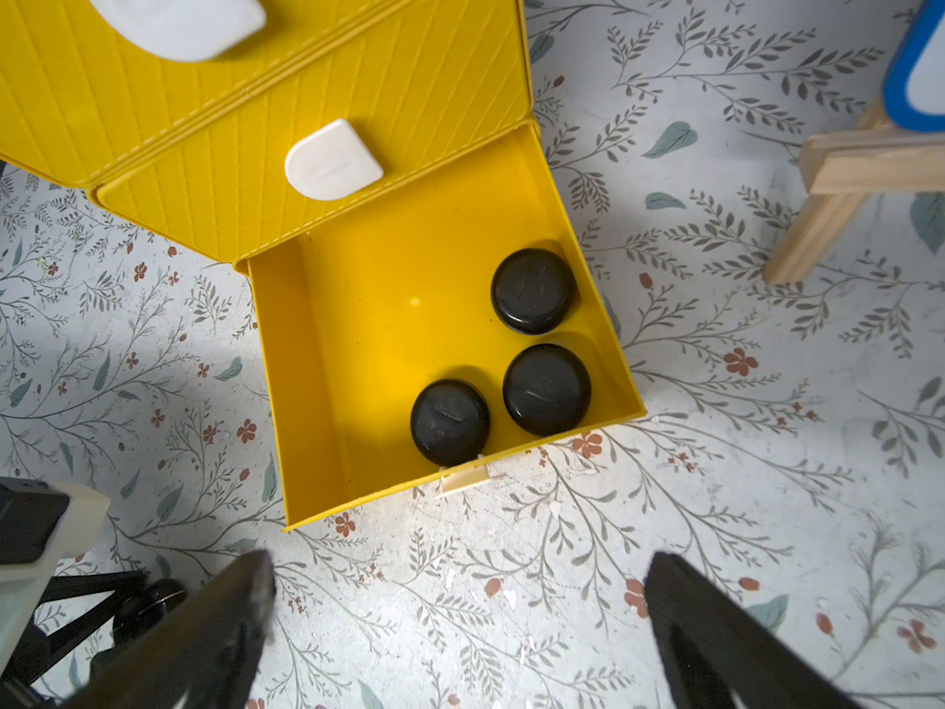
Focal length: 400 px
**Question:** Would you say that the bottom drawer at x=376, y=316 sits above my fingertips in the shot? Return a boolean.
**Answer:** True.

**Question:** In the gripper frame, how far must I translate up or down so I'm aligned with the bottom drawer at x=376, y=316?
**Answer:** It's 2.1 cm down in the gripper's frame.

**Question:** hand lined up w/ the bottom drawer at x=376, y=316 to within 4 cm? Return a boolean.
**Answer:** False

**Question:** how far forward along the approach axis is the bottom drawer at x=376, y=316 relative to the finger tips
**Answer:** That'd be 20.0 cm.

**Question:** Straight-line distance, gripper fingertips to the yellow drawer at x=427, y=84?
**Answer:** 16.5 cm from the fingertips.

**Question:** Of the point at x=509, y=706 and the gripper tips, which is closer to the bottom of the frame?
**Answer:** The point at x=509, y=706 is closer to the bottom edge than the gripper tips.

